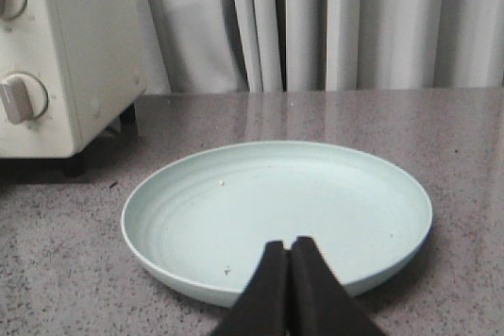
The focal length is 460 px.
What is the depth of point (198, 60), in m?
0.69
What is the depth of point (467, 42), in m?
0.69
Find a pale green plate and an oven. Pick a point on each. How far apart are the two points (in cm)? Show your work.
Pale green plate: at (269, 205), depth ~ 34.9 cm
Oven: at (54, 45), depth ~ 34.8 cm
Gap in the image plane ~ 20.0 cm
Depth gap = 34.9 - 34.8 = 0.1 cm
Distance = sqrt(gap in the image plane**2 + depth gap**2) = sqrt(20.0**2 + 0.1**2) = 20.0 cm
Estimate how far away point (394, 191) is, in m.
0.35
